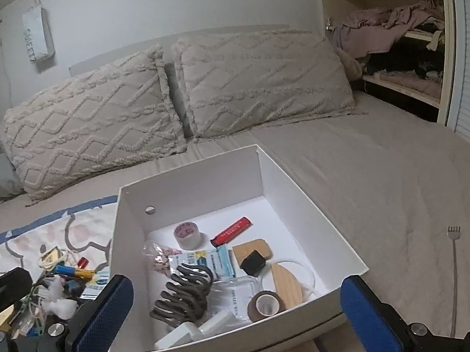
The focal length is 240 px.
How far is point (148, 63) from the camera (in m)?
0.664
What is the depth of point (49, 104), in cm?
59.2
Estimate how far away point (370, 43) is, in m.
0.784
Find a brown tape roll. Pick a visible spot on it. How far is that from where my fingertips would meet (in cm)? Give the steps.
Where the fingertips would meet: at (240, 274), depth ≈ 12.9 cm
Brown tape roll: at (265, 304), depth ≈ 27.9 cm
Ahead = object depth - fingertip depth = 27.9 - 12.9 = 15.0 cm
Right of the fingertips ≈ 3.2 cm
Down from the fingertips ≈ 8.2 cm
Total distance = √(ahead² + right² + down²) = √(15.0² + 3.2² + 8.2²) = 17.4 cm
